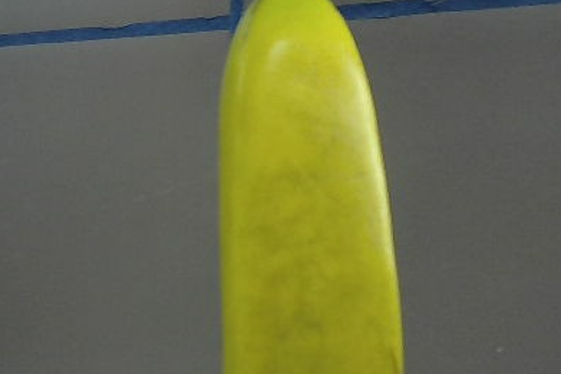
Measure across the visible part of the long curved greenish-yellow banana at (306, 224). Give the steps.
Real size ≈ 3.2 cm
Opposite edges: (222, 226), (389, 223)
Size in pixels = √((389 - 222)² + (226 - 223)²) = 167 px
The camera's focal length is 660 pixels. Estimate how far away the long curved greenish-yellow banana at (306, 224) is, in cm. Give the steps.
Depth = focal length · real size / size in pixels = 660 · 3.2 / 167 = 12.6 cm
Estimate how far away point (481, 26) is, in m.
0.384
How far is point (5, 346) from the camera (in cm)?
50.9
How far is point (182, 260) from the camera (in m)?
0.452
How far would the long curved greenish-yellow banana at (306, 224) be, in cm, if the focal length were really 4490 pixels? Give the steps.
Depth = focal length · real size / size in pixels = 4490 · 3.2 / 167 = 86.0 cm
